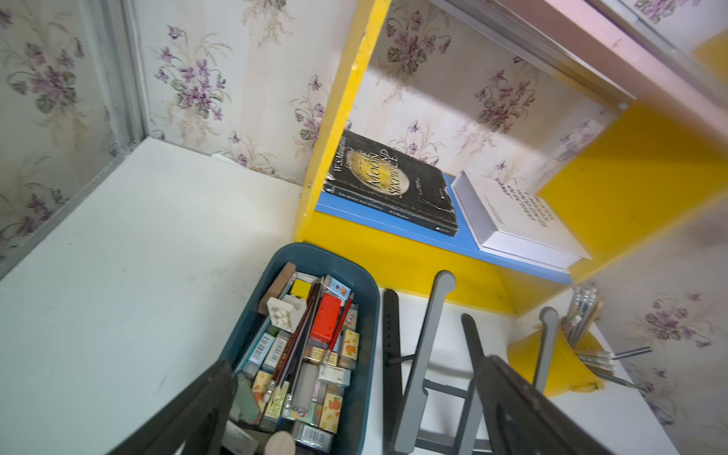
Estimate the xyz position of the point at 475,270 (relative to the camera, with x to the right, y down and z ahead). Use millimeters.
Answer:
(270, 99, 597)

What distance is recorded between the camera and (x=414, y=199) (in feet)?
1.295

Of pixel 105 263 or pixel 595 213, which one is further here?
pixel 595 213

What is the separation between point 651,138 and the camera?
1.371ft

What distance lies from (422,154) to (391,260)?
0.235 meters

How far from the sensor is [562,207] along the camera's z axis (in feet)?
1.708

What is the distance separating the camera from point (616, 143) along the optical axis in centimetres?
46.3

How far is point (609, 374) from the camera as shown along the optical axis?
0.369m

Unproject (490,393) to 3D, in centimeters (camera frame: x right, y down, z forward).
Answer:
(4.5, 5.5, 8.9)

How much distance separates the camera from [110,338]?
0.281 meters

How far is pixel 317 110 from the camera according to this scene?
50.1cm

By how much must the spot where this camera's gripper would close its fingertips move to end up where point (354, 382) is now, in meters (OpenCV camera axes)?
(-0.007, 0.134, 0.224)

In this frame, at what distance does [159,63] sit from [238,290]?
397mm

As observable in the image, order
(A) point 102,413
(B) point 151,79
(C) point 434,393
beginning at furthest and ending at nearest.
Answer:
(B) point 151,79
(C) point 434,393
(A) point 102,413

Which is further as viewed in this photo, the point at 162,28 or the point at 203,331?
the point at 162,28

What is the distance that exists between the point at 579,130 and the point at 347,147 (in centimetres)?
51.5

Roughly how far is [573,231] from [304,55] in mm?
583

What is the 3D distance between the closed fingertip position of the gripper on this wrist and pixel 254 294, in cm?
24.7

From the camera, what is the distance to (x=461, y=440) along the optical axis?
1.032 ft

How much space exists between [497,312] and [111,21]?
817 millimetres

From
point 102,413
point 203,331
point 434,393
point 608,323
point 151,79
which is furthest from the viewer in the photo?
point 608,323

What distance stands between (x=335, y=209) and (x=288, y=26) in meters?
0.304

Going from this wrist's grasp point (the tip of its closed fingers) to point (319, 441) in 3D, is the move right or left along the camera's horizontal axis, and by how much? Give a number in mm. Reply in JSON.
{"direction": "left", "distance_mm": 43}

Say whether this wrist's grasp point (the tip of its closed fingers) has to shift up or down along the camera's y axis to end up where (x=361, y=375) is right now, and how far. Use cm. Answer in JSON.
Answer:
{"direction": "down", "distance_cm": 12.2}

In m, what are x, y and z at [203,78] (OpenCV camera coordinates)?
(-0.281, -0.246, 0.460)

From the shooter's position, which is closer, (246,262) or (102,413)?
(102,413)

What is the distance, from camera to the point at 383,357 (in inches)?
15.03
